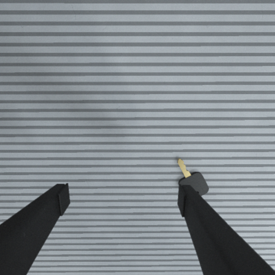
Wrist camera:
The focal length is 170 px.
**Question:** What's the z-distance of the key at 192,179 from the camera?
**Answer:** 7.0 inches

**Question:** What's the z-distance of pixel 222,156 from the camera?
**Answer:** 6.9 inches

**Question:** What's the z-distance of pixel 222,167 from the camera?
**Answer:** 7.0 inches

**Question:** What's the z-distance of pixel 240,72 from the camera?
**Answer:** 6.2 inches

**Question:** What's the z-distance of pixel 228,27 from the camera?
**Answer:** 5.8 inches

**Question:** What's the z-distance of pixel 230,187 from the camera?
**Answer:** 7.2 inches

